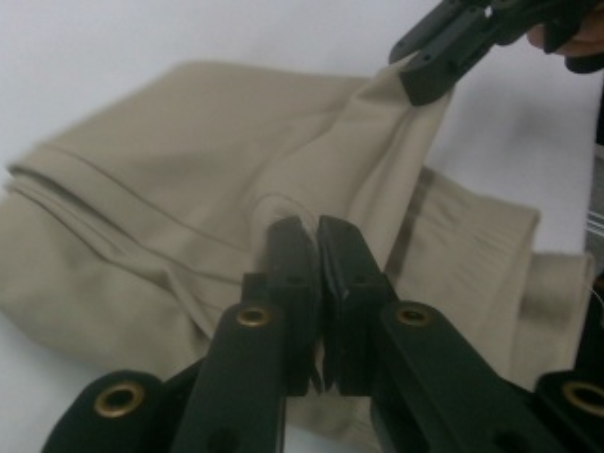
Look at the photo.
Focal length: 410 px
> How far away does pixel 512,306 sit from the point where this was shot?
A) 7.4 in
B) 4.2 in
A
> the camera and pixel 131,182 less than 4 in apart?
A) Yes
B) No
B
> Need depth of pixel 552,195 from the camera.
A) 22.3 in
B) 10.6 in
B
